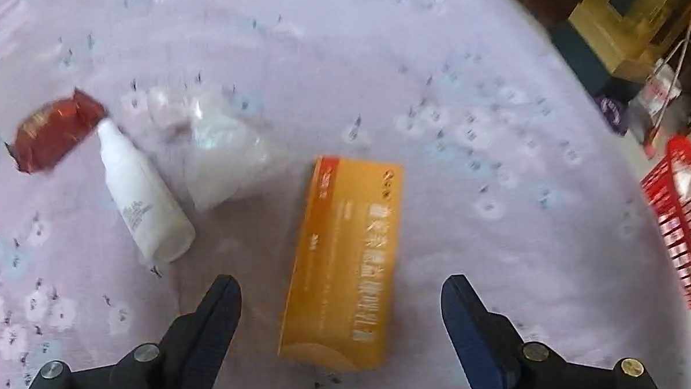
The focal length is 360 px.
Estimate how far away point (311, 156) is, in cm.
21.3
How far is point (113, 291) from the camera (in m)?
0.15
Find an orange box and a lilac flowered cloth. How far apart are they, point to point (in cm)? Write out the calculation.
Orange box: at (339, 297), depth ≈ 14.9 cm
Lilac flowered cloth: at (377, 49), depth ≈ 27.1 cm
Difference across the image ≈ 16.2 cm
Depth difference = 27.1 − 14.9 = 12.2 cm
Total distance = √(difference across the image² + depth difference²) = √(16.2² + 12.2²) = 20.3 cm
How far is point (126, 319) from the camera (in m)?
0.15
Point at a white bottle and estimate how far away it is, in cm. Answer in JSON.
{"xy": [159, 226], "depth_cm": 15.0}
